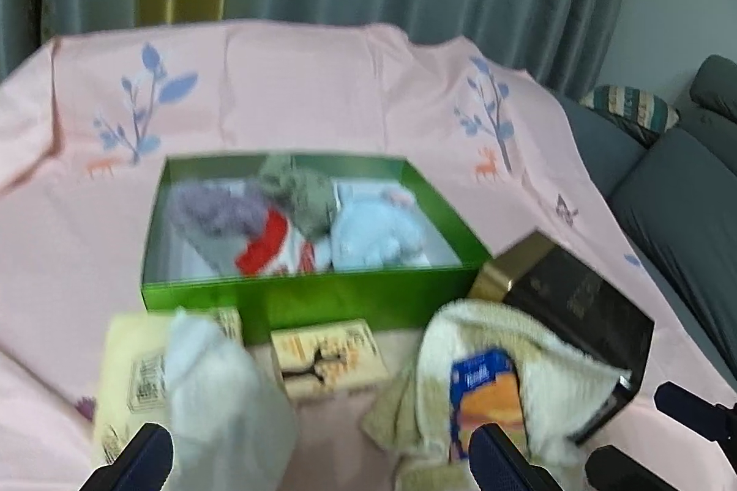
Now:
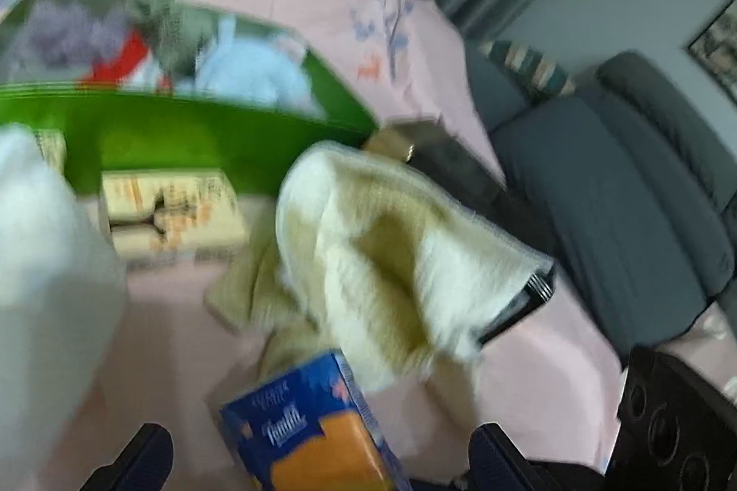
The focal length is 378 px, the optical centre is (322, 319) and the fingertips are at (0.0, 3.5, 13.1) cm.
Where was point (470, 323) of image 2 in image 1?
[563, 431]
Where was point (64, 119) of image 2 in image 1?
[235, 296]
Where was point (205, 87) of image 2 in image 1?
[340, 247]
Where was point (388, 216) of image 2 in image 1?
[495, 352]
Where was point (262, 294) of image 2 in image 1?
[404, 422]
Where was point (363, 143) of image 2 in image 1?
[475, 279]
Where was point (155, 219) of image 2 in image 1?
[315, 368]
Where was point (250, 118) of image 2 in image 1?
[380, 279]
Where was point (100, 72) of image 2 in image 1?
[254, 248]
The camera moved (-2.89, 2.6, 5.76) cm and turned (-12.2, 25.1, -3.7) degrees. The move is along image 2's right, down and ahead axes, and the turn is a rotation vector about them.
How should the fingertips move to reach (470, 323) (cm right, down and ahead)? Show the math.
In image 1: (563, 431)
Lens distortion: too large to triangulate
Depth ≈ 18.5 cm
Right of the camera ≈ 7.6 cm
Down from the camera ≈ 0.2 cm
Offset = (right, down, depth) - fingertips = (7.6, 0.2, 18.5) - (0.0, 3.5, 13.1) = (7.6, -3.3, 5.4) cm
Between the fingers? no
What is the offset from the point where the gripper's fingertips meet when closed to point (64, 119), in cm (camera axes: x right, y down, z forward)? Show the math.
In image 1: (235, 296)
Lens distortion: too large to triangulate
Depth ≈ 12.4 cm
Right of the camera ≈ -11.7 cm
Down from the camera ≈ -9.1 cm
Offset = (right, down, depth) - fingertips = (-11.7, -9.1, 12.4) - (0.0, 3.5, 13.1) = (-11.7, -12.6, -0.7) cm
Between the fingers? no
